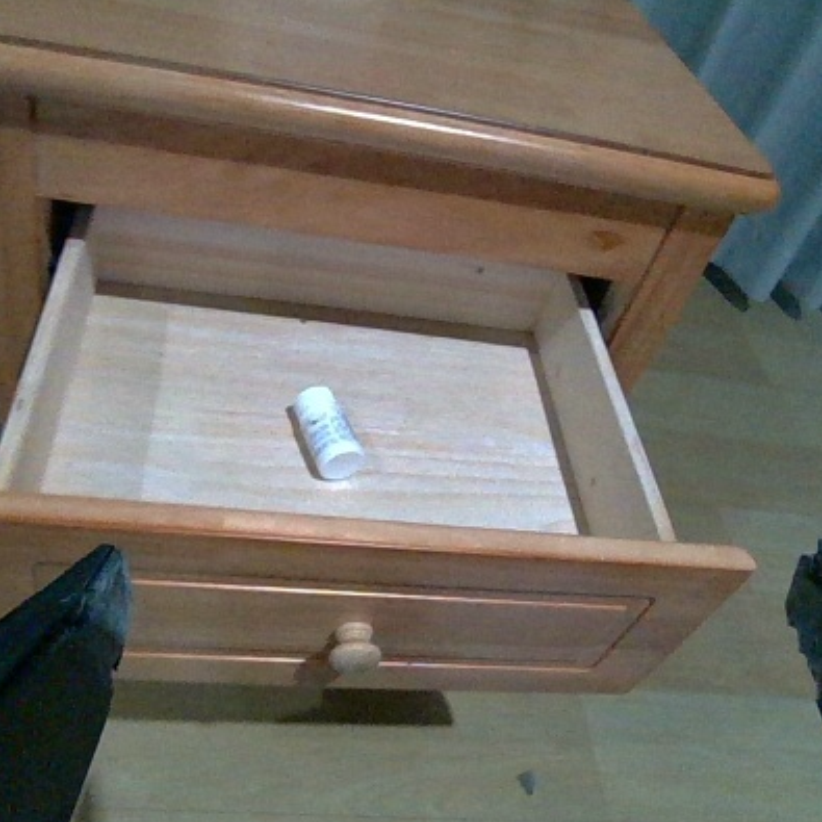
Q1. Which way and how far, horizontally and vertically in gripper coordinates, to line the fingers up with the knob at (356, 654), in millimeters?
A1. Left 20 mm and down 215 mm.

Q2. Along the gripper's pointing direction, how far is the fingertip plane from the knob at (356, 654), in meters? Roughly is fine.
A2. About 0.19 m.

